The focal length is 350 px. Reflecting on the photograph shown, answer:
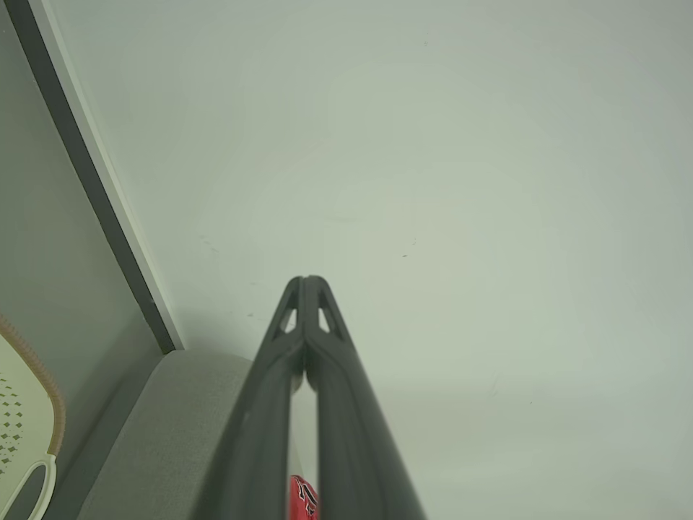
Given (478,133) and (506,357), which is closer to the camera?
(478,133)

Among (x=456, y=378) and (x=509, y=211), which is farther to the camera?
(x=456, y=378)

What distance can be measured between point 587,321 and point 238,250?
75.5 centimetres

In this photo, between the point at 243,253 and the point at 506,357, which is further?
the point at 506,357

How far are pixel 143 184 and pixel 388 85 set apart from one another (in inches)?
17.94

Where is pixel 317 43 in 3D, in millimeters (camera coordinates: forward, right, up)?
(524, -43, 320)

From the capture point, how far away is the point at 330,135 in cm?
58.8

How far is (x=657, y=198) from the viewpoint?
0.664 metres

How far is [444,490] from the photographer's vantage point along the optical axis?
1.016 metres

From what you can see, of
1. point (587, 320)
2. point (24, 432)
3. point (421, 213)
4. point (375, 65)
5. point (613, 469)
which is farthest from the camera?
point (613, 469)

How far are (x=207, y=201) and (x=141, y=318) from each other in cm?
36.3

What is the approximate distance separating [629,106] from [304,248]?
0.572 meters

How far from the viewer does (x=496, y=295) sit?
760 millimetres

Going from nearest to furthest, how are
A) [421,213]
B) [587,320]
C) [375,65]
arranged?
[375,65], [421,213], [587,320]

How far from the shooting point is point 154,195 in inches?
24.27

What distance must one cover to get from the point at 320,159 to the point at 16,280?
0.526 m

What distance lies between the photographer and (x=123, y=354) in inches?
27.47

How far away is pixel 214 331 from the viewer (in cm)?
77.8

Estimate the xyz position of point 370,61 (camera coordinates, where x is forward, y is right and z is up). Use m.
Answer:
(0.540, 0.036, 0.298)

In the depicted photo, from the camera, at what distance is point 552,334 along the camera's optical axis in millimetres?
815

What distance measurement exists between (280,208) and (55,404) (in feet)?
1.470

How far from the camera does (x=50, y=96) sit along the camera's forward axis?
520 mm
